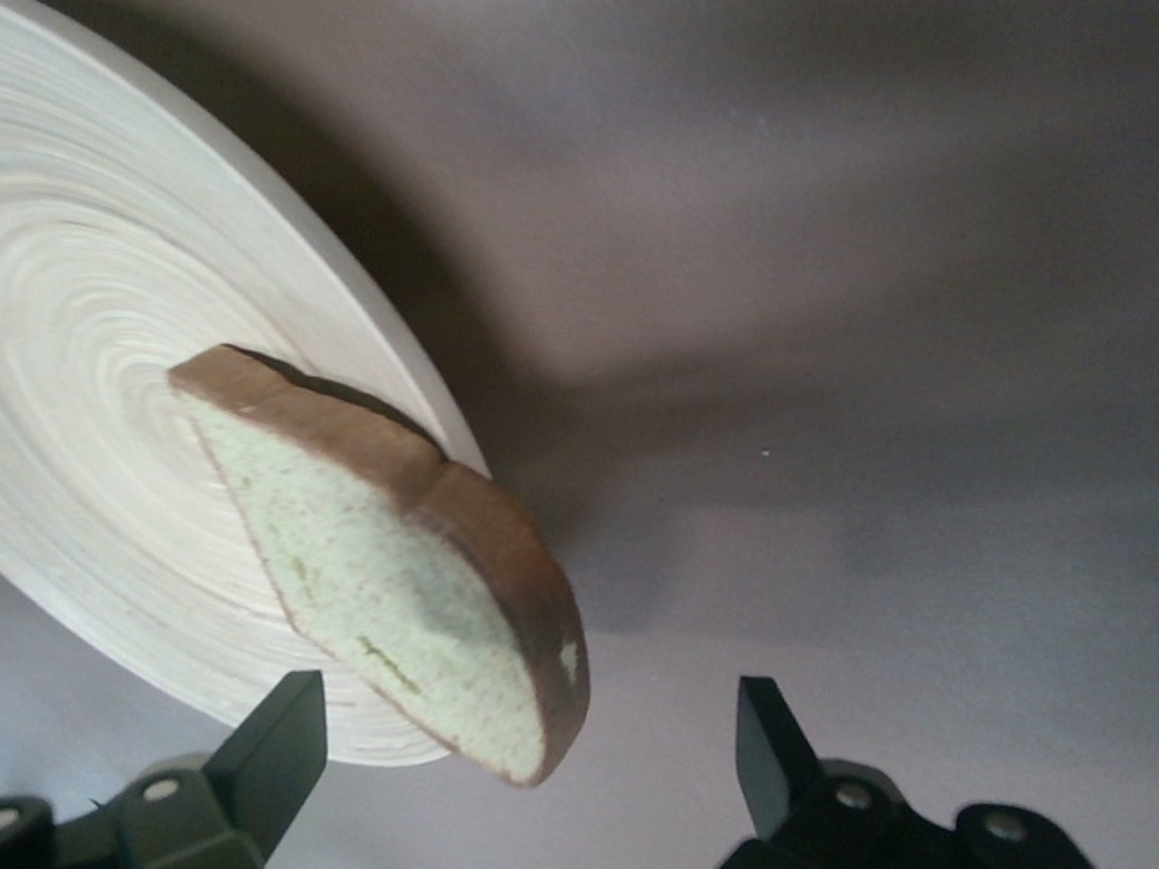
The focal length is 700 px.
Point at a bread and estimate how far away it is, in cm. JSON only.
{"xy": [404, 562], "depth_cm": 17.3}
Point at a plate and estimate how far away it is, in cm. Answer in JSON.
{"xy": [154, 245], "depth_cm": 20.2}
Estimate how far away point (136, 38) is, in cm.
18.4
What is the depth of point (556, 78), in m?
0.150
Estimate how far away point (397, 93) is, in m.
0.166
